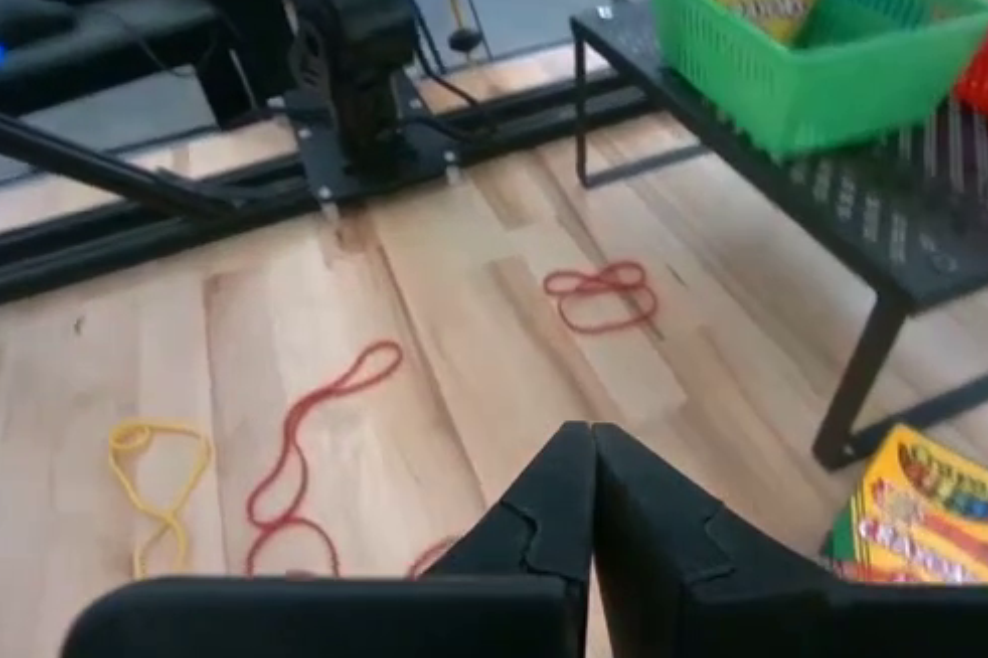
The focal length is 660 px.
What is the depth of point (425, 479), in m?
0.366
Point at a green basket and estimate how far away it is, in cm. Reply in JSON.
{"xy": [817, 93], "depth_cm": 27.8}
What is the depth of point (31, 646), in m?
0.316
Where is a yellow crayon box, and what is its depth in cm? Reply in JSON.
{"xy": [938, 524], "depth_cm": 29.8}
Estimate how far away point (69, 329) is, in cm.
47.4
